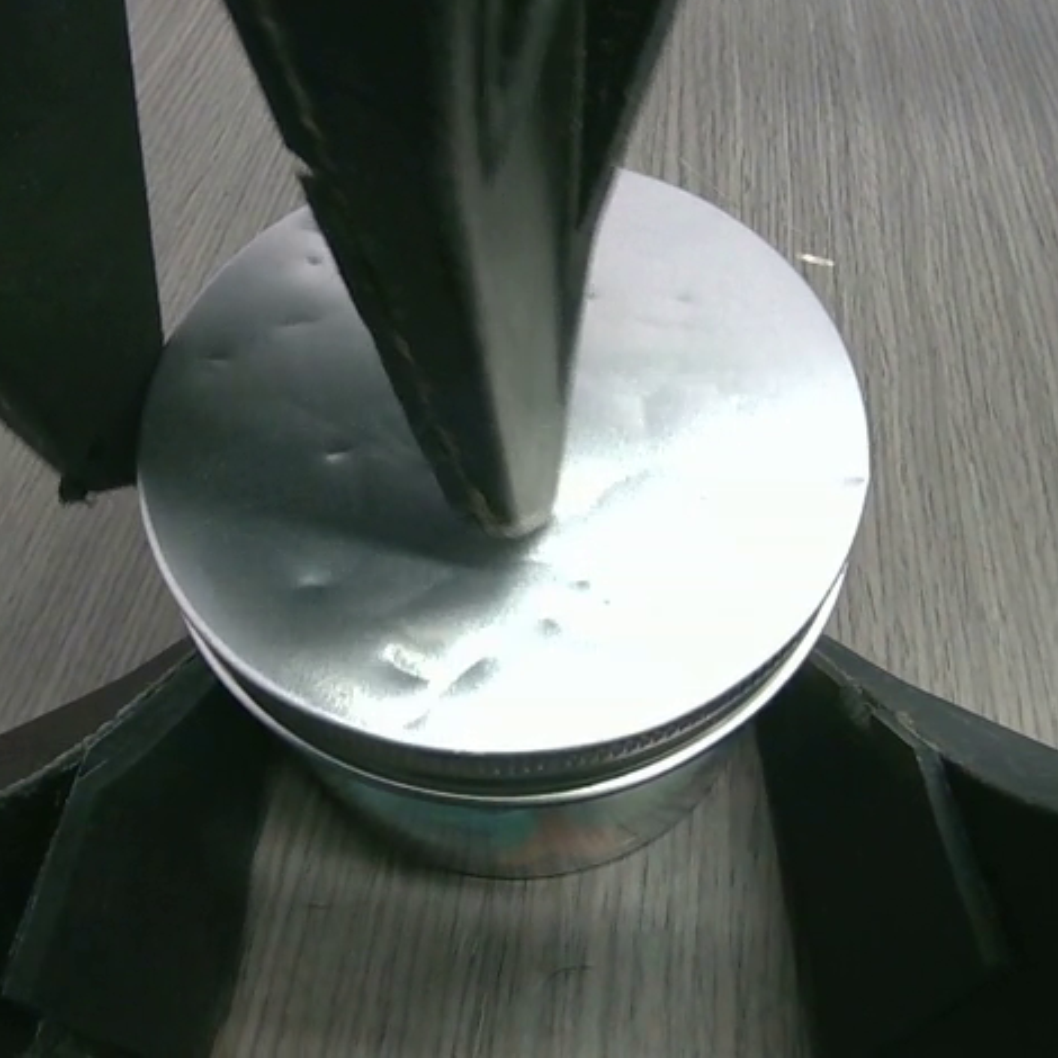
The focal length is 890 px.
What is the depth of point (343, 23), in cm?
4.9
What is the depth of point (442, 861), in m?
0.130
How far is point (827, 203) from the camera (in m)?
0.221
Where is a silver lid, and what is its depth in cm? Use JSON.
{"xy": [406, 635], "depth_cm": 8.6}
